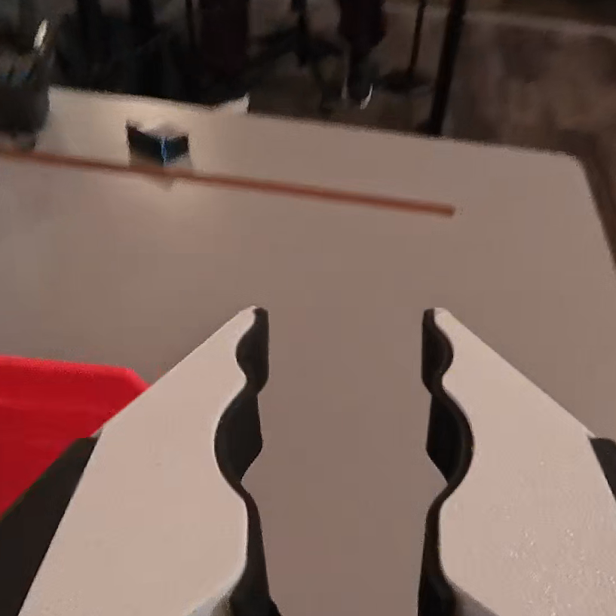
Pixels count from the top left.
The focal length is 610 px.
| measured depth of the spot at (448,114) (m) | 2.629 |
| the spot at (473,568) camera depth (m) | 0.069 |
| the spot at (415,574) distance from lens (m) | 0.324 |
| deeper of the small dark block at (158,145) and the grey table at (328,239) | small dark block |
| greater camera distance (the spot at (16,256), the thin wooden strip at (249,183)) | thin wooden strip at (249,183) |
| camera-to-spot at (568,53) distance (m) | 3.324 |
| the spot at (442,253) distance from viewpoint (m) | 0.569 |
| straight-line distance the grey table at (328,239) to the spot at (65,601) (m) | 0.524 |
